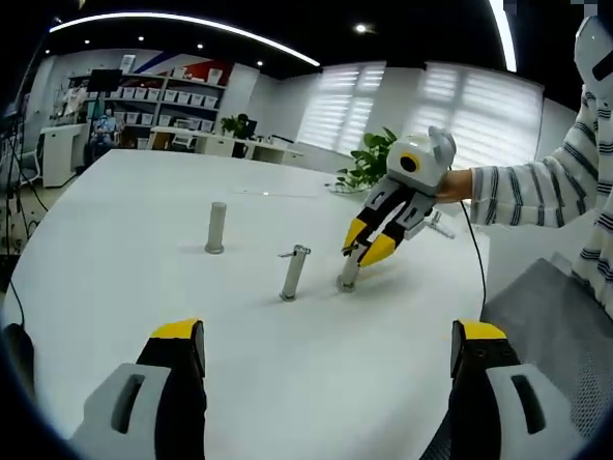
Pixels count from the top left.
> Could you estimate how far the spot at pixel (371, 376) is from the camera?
approx. 0.16 m
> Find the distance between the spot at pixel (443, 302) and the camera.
approx. 0.30 m
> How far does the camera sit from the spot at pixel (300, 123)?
approx. 4.22 m
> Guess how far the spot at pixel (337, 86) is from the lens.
approx. 3.47 m
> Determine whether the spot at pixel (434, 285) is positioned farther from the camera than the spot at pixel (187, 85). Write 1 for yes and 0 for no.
0
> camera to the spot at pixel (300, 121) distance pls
approx. 4.22 m
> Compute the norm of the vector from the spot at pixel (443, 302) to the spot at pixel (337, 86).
approx. 4.25 m
